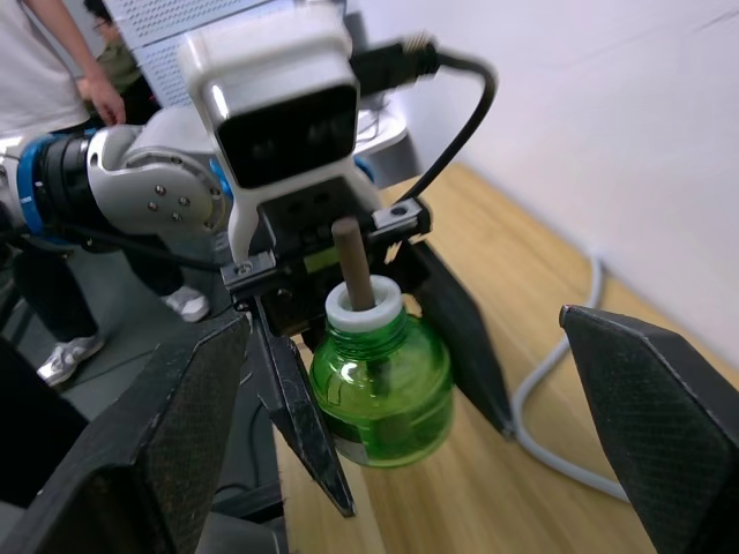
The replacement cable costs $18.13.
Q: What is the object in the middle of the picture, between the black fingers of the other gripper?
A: It is a small see-through green bottle with a white neck ring and a brown stick coming out of the top.
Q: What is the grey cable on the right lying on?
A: The grey cable is lying on the light wooden table.
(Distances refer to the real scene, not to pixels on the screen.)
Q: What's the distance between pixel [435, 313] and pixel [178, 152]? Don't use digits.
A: Fifteen centimetres
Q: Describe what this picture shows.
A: A robot arm's black gripper holds a small green bottle over a wooden table, with another gripper's fingers in the foreground and people standing in the background.
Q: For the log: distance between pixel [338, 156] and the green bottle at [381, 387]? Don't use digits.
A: Seven centimetres
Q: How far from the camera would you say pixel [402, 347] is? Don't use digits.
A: Twelve centimetres
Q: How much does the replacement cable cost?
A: The replacement cable costs $18.13.
